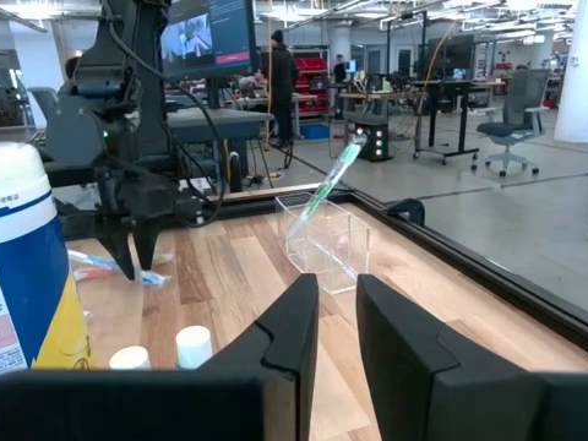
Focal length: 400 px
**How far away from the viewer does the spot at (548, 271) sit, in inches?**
90.8

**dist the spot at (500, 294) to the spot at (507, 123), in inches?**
179.1

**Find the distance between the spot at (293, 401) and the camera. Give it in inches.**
2.2

